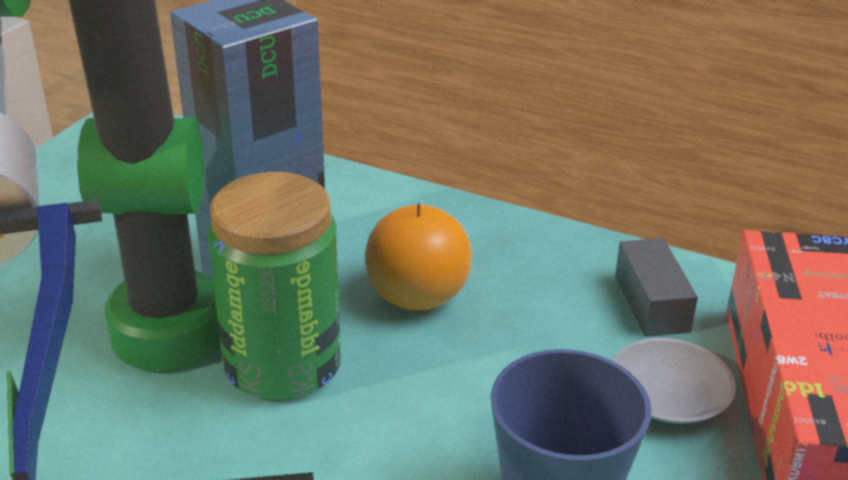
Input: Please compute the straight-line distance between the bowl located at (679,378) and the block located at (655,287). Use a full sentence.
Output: The actual distance between the bowl located at (679,378) and the block located at (655,287) is close to 2.7 inches.
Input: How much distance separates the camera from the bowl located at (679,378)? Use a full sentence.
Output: Relative to the camera, the bowl located at (679,378) sits at a depth of 28.3 inches.
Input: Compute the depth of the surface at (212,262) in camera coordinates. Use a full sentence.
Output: The distance between the lens and the surface at (212,262) is 26.1 inches.
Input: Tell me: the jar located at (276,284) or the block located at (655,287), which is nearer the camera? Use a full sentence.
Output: Checking the jar located at (276,284) against the block located at (655,287), the one with less depth is the jar.
